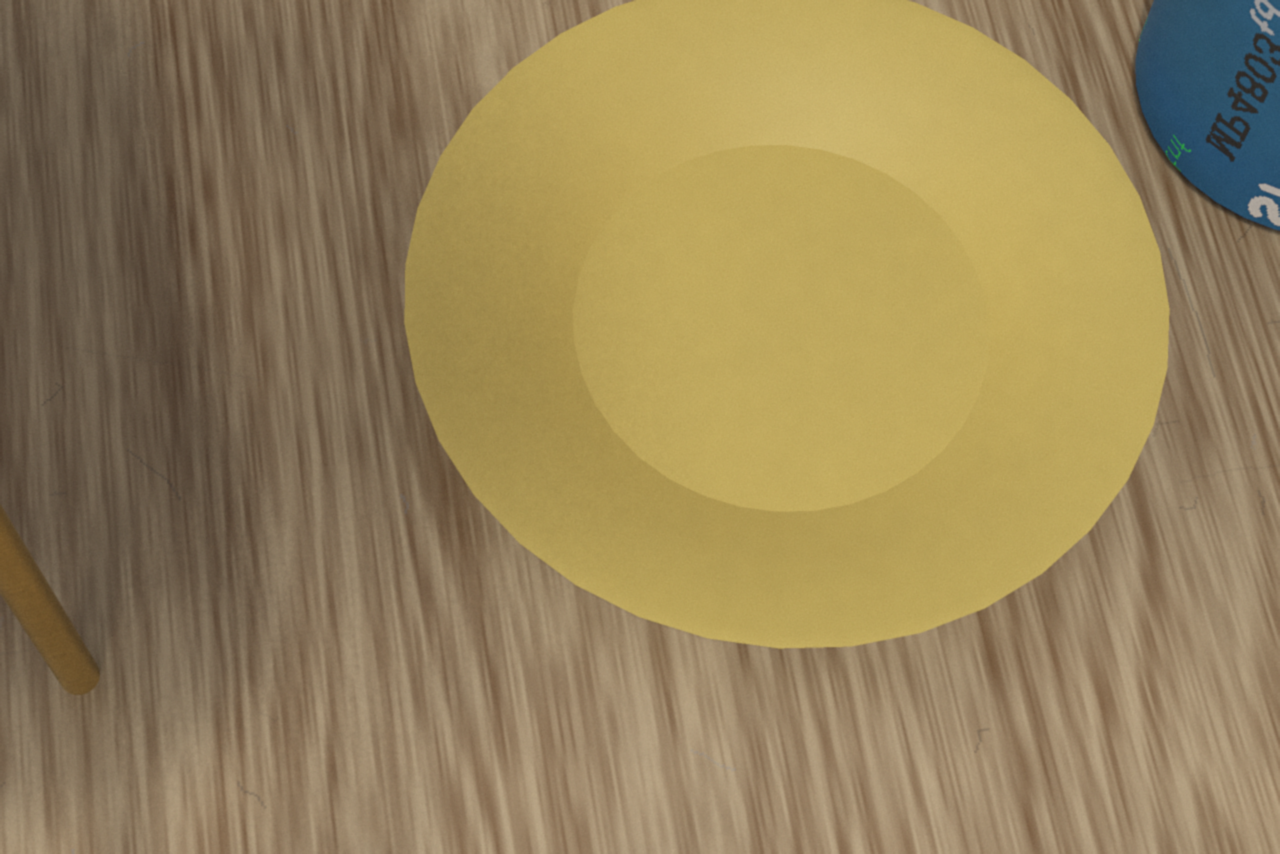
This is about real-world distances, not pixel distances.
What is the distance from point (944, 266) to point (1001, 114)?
36 mm

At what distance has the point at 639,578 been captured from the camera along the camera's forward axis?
1.339 ft

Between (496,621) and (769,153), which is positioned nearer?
(496,621)

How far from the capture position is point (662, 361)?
0.44m

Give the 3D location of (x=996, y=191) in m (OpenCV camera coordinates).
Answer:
(0.076, -0.050, 0.456)

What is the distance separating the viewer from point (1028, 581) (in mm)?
408

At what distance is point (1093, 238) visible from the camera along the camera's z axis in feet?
1.46

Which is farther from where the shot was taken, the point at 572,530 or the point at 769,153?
the point at 769,153

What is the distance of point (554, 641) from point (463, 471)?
38 mm

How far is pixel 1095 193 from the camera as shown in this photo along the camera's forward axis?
0.45 m

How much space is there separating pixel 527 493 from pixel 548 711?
42mm

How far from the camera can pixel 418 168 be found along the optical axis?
1.528 feet

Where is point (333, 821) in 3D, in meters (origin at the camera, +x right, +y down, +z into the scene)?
(-0.058, 0.074, 0.402)

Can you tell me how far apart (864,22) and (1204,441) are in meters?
0.12

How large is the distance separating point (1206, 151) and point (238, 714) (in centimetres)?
23.1

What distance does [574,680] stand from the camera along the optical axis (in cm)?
41.6

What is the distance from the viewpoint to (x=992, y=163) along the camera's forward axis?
1.500 feet

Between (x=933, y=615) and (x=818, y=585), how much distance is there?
0.90 inches

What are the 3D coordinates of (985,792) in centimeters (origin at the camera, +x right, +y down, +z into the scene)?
(6.6, 7.0, 40.8)

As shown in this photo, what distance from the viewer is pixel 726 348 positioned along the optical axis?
1.456 feet
